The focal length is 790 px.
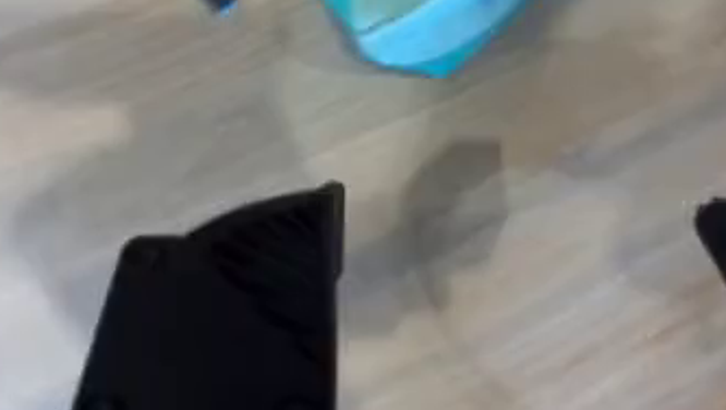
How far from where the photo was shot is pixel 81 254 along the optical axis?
31.7 cm

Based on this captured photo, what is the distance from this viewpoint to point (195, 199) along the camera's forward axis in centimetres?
33.0

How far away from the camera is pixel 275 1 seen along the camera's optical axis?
1.091 ft

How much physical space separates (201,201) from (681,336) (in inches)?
10.26

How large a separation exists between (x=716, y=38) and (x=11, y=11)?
1.109ft

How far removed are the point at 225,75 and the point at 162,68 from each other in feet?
0.085

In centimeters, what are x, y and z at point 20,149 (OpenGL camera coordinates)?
(-13.3, 2.2, -30.5)

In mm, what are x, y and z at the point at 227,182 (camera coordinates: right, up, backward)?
(-57, 10, -334)

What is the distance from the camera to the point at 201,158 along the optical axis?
32.9cm

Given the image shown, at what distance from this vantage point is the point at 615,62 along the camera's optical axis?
0.393 m

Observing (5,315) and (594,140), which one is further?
(594,140)

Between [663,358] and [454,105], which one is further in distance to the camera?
[663,358]

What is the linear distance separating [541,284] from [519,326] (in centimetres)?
2.3

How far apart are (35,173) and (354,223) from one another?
5.29 inches

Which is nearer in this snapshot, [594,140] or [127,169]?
[127,169]

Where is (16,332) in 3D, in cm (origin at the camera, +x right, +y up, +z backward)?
(-13.6, -5.0, -31.2)

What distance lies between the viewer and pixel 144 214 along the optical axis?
324 mm

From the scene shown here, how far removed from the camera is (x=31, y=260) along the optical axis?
0.311m

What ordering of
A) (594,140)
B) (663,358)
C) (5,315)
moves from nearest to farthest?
1. (5,315)
2. (594,140)
3. (663,358)

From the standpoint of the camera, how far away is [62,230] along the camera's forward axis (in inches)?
12.35

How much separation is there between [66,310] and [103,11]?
120mm

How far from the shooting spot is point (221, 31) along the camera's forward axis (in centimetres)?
32.6

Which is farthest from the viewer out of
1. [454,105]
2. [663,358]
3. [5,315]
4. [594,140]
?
[663,358]
